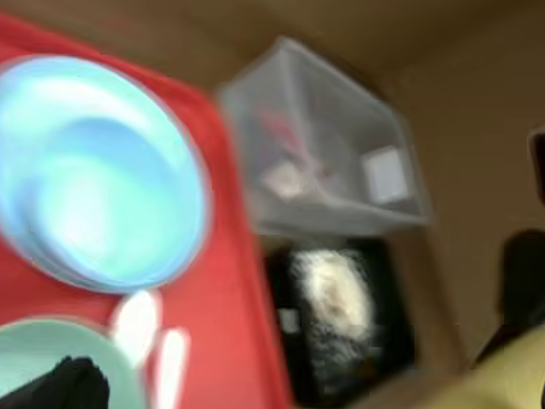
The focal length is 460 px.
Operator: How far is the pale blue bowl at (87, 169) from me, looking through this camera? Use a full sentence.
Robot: Looking through the camera, the pale blue bowl at (87, 169) is about 35.9 cm away.
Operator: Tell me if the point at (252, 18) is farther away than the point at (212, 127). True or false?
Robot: True
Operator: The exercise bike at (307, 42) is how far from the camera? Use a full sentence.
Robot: This image doesn't seem to have an exercise bike in it.
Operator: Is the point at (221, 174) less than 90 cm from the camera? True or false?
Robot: True
